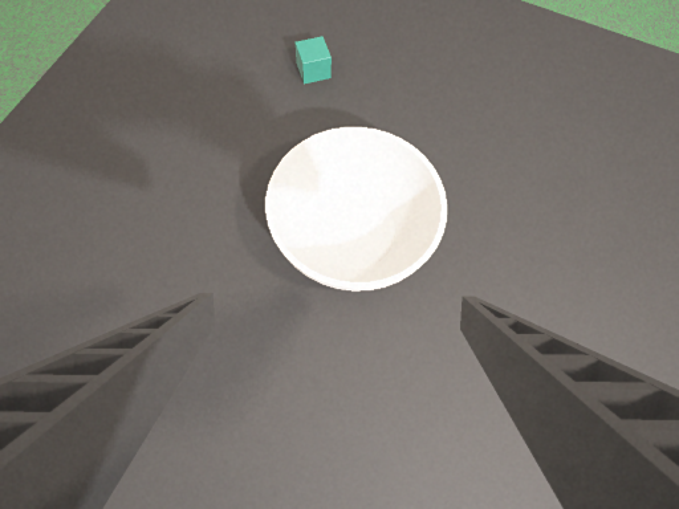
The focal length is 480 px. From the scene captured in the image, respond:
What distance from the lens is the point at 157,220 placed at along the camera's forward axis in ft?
0.989

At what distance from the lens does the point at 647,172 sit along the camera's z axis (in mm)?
326

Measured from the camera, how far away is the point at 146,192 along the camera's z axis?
30.9 cm

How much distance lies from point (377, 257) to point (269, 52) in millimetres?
180

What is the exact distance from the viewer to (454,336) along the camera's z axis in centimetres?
28.0

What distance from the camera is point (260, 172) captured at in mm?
317

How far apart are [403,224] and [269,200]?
0.279ft

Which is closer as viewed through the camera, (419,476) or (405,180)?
(419,476)

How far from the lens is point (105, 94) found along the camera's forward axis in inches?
13.25

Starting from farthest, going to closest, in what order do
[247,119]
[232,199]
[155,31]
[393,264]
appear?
[155,31], [247,119], [232,199], [393,264]

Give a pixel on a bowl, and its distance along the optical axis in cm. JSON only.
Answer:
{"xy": [356, 208], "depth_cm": 30.4}

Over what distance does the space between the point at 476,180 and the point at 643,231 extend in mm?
110

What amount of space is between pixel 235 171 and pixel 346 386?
155mm

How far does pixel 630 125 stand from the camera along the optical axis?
0.341m

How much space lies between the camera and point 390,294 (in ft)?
0.945

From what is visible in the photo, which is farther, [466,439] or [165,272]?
[165,272]

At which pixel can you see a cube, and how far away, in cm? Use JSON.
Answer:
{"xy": [313, 60], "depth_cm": 32.8}

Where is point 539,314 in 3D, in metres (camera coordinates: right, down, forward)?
(0.119, 0.036, 0.286)

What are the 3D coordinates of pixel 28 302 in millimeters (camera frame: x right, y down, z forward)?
(-181, 28, 279)
